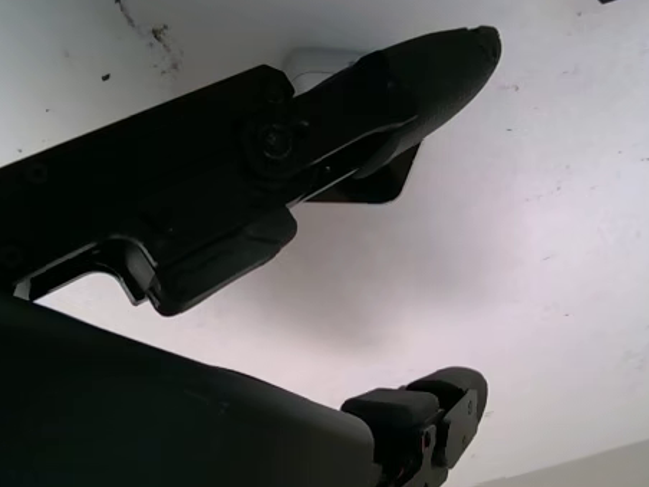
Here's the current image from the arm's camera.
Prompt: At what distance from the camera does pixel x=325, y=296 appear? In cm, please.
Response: approx. 26.7 cm

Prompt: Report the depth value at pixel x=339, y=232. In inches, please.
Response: approx. 9.2 in

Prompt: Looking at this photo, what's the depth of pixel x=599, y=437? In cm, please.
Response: approx. 49.2 cm

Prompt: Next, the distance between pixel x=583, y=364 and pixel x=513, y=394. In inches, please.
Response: approx. 2.1 in

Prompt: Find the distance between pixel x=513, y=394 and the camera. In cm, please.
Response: approx. 38.8 cm

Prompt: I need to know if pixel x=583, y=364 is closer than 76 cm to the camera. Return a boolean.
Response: true

